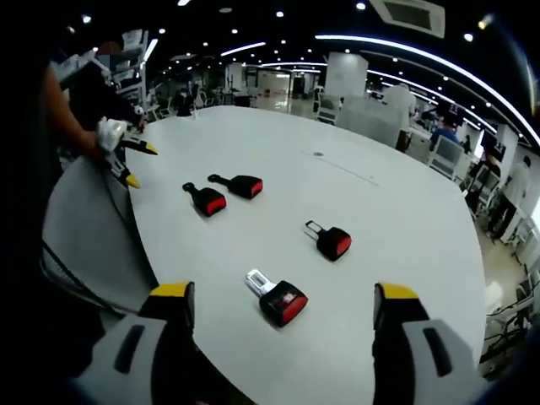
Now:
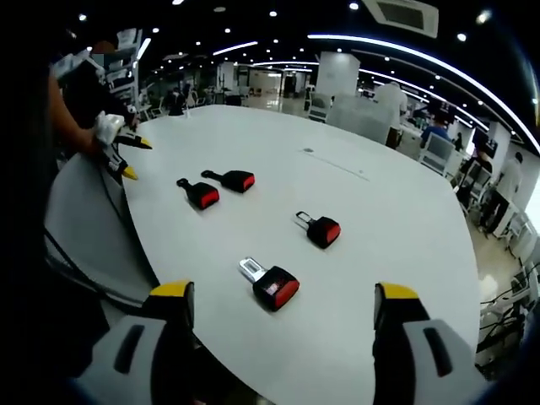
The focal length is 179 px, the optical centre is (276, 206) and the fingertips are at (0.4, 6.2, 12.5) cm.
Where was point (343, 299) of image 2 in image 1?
[352, 313]
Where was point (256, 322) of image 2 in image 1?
[260, 337]
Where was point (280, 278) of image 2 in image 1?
[288, 293]
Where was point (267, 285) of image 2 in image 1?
[274, 300]
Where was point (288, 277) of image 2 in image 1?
[296, 292]
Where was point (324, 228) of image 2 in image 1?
[334, 239]
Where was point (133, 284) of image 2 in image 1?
[138, 297]
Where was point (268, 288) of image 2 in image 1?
[275, 303]
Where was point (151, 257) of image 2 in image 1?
[155, 267]
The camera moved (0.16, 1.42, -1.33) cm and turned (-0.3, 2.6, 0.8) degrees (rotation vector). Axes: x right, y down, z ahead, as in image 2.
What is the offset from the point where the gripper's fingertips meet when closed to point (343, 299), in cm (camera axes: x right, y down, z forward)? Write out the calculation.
In image 1: (352, 313)
Lens distortion: too large to triangulate
Depth: about 22.4 cm
Right of the camera: about 9.9 cm
Down from the camera: about 13.5 cm
Offset = (right, down, depth) - fingertips = (9.9, 13.5, 22.4) - (0.4, 6.2, 12.5) = (9.5, 7.3, 9.9) cm
Between the fingers? no
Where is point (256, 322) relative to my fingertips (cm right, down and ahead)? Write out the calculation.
In image 1: (260, 337)
Lens distortion: too large to triangulate
Depth: about 19.3 cm
Right of the camera: about -2.6 cm
Down from the camera: about 14.8 cm
Offset = (right, down, depth) - fingertips = (-2.6, 14.8, 19.3) - (0.4, 6.2, 12.5) = (-3.0, 8.6, 6.8) cm
Between the fingers? no
